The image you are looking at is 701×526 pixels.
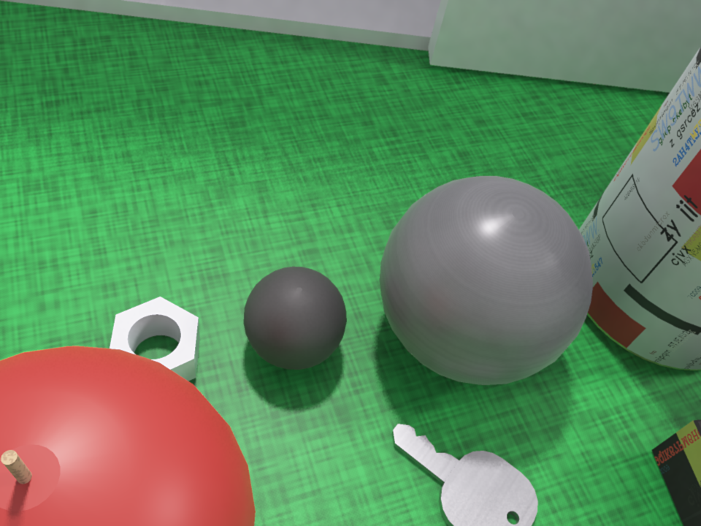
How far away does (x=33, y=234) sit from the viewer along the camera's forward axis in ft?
0.79

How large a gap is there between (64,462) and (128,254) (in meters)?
0.13

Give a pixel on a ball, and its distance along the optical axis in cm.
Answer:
(295, 318), 20.1 cm

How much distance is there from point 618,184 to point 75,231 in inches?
7.64

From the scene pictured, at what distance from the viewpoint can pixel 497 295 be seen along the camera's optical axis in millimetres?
183

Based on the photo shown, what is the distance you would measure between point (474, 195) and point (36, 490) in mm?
134

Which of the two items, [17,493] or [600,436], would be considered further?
[600,436]

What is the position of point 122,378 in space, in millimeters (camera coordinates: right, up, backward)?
(-48, -24, -141)

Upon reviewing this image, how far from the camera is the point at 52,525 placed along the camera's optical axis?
117mm

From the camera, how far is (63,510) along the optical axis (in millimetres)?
118

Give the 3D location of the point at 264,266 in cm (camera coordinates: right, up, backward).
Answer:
(-3.2, -0.1, -24.8)

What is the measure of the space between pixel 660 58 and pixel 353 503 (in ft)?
0.85

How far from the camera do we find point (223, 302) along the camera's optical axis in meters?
0.24

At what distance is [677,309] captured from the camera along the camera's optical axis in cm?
21.8

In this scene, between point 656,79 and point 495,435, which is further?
point 656,79

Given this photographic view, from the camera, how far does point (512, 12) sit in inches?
11.97

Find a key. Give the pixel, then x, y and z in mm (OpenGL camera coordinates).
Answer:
(472, 483), at (38, -68, -207)

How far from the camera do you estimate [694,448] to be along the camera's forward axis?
20.4cm
